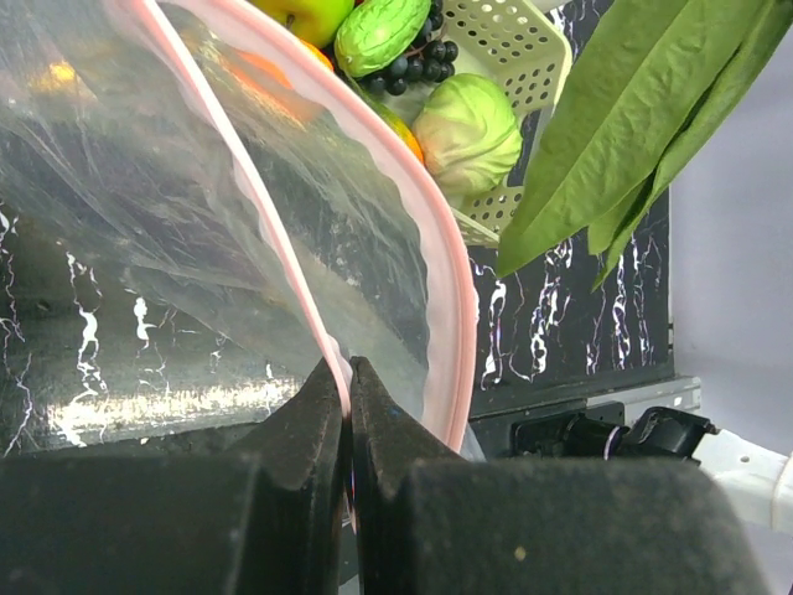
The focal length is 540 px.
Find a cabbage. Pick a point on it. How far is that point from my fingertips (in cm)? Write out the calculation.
Where the fingertips would meet: pixel (345, 366), depth ≈ 14.9 cm
Cabbage: pixel (464, 127), depth ≈ 43.1 cm
Forward = object depth - fingertip depth = 43.1 - 14.9 = 28.2 cm
Right of the fingertips ≈ 9.1 cm
Down from the fingertips ≈ -15.9 cm
Total distance = sqrt(forward^2 + right^2 + down^2) = sqrt(28.2^2 + 9.1^2 + (-15.9)^2) = 33.6 cm
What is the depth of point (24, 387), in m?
0.335
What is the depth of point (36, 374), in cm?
33.8
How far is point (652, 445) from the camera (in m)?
0.507
